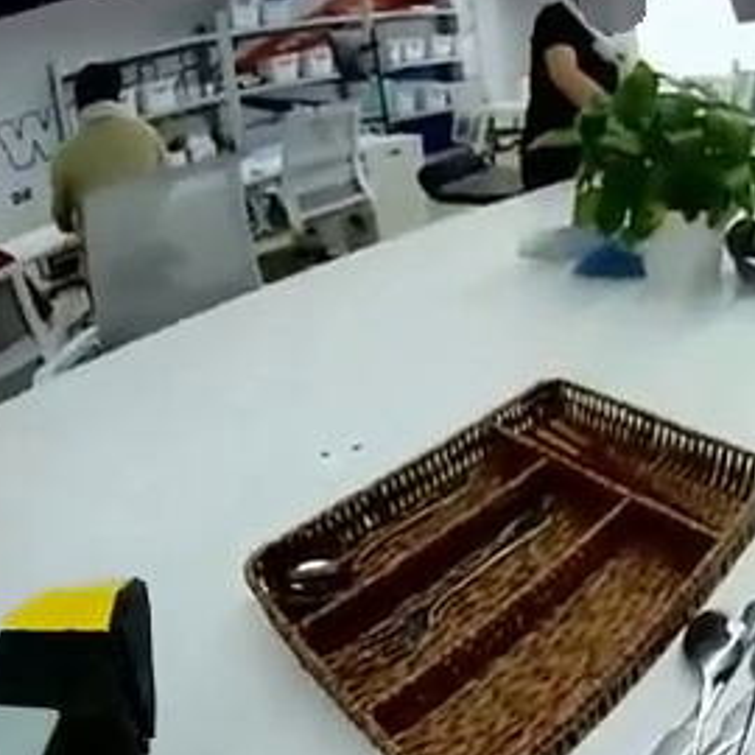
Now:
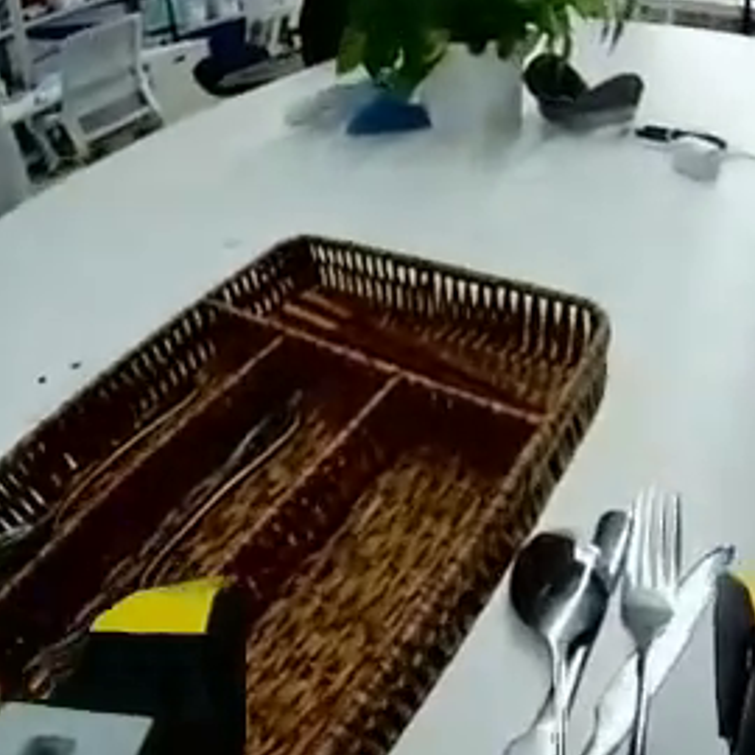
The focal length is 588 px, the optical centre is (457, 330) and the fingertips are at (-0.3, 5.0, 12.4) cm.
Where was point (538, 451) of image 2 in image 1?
[716, 556]
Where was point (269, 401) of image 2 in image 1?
[529, 501]
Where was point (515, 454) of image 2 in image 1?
[701, 556]
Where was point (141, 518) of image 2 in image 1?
[431, 570]
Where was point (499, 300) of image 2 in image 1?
[699, 449]
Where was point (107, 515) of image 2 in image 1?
[410, 565]
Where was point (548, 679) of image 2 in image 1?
[698, 697]
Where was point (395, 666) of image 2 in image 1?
[606, 679]
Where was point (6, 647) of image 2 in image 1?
[326, 643]
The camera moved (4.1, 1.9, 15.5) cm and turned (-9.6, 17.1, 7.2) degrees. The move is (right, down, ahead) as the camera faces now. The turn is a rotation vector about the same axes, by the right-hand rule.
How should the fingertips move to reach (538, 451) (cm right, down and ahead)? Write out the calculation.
Same point in image 1: (716, 556)
Lens distortion: too large to triangulate
Depth by eye ≈ 25.5 cm
Right of the camera = (x - centre x) * depth / focal length = (538 - 457) * 25.5 / 588 = 3.5 cm
Down from the camera = (y - centre y) * depth / focal length = (451 - 330) * 25.5 / 588 = 5.2 cm
Offset = (right, down, depth) - fingertips = (3.5, 5.2, 25.5) - (-0.3, 5.0, 12.4) = (3.8, 0.2, 13.1) cm
Between the fingers? no
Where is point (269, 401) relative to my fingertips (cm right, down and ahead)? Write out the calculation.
Same point in image 1: (529, 501)
Lens distortion: too large to triangulate
Depth by eye ≈ 33.7 cm
Right of the camera ≈ -11.3 cm
Down from the camera ≈ 4.2 cm
Offset = (right, down, depth) - fingertips = (-11.3, 4.2, 33.7) - (-0.3, 5.0, 12.4) = (-11.0, -0.8, 21.3) cm
Between the fingers? no
